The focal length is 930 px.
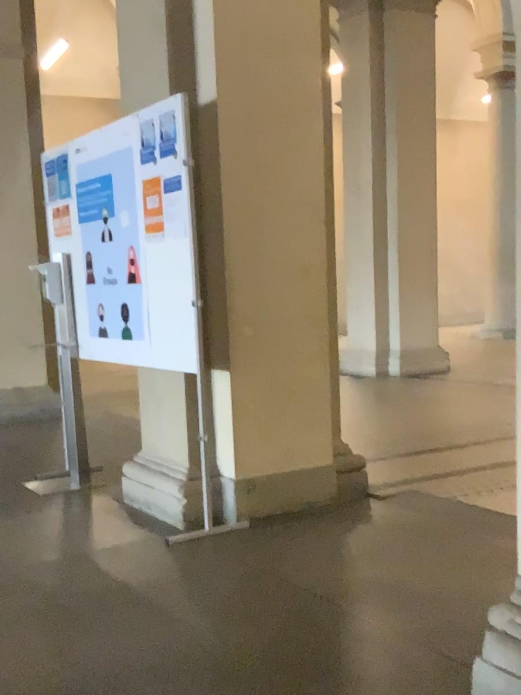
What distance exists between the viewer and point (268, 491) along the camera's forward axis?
4375mm

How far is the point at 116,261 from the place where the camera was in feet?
16.2

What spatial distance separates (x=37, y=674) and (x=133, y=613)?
1.79ft

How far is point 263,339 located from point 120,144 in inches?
50.4

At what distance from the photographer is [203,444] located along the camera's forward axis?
13.8 feet

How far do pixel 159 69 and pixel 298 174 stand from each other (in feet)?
2.68

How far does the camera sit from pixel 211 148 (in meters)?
4.26

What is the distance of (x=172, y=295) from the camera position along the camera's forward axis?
4356 mm

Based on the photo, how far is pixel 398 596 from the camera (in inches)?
129

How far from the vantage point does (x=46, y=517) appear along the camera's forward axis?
4618 millimetres

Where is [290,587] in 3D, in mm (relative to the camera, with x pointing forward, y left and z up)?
(3417, -109, -893)

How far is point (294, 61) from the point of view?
4.35 metres

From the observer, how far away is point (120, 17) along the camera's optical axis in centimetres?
453

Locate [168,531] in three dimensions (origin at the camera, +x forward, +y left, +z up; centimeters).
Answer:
(430, 43, -86)

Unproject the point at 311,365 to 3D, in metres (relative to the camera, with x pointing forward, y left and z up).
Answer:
(4.48, -0.25, -0.09)
